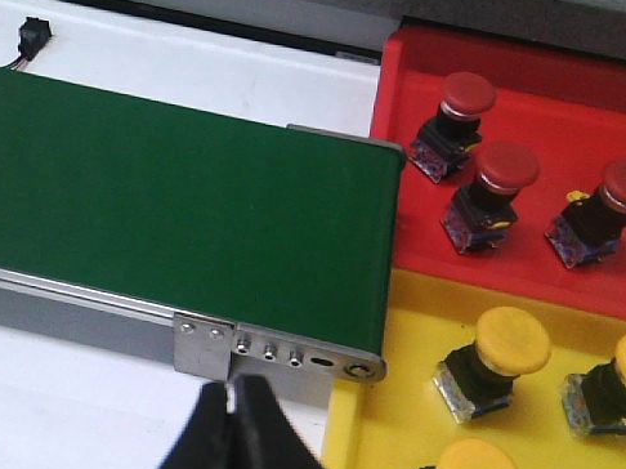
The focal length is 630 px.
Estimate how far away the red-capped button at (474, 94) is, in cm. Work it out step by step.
Real size ≈ 3.5 cm
Endpoints: (442, 94), (495, 94)
Size in pixels = 495 − 442 = 53 px
Depth = focal length × real size ÷ size in pixels = 630 × 3.5 ÷ 53 = 41.6 cm
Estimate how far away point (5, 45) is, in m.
0.550
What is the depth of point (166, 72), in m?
0.541
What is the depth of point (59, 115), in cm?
40.8
